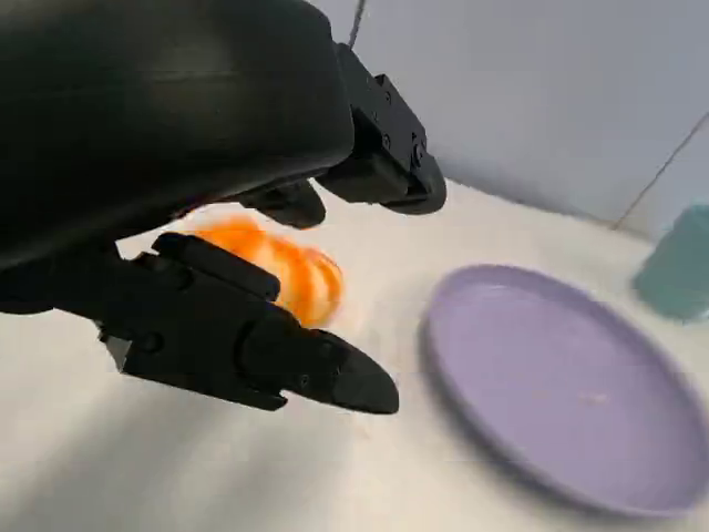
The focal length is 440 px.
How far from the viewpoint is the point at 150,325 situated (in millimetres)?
82

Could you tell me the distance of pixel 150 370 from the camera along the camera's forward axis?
0.08 metres

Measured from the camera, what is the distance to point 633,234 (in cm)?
54.9

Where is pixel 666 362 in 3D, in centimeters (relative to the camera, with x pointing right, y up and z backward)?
(22.0, -6.9, -31.1)

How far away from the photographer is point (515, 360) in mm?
309

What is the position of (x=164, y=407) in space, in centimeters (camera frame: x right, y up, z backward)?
(-10.1, -7.3, -22.5)

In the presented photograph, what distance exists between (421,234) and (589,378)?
0.20 m

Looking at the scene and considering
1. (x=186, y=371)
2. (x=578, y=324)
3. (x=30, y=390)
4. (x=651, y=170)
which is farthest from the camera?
(x=651, y=170)

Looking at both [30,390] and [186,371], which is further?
[30,390]

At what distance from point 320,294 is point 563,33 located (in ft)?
1.21

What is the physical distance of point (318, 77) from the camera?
0.08 meters

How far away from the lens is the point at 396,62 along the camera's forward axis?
47.3cm

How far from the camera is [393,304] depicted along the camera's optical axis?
13.53 inches

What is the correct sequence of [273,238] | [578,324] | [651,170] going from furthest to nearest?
[651,170]
[578,324]
[273,238]

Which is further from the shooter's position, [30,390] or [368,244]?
[368,244]

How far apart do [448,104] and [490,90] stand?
4.7 cm

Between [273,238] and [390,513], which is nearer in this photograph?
[390,513]

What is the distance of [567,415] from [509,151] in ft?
1.08

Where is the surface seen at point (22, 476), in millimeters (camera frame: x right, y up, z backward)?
(-143, -89, -183)

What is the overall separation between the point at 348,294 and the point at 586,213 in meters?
0.37

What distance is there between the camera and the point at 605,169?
50.5 centimetres

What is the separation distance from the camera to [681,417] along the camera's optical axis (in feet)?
0.93
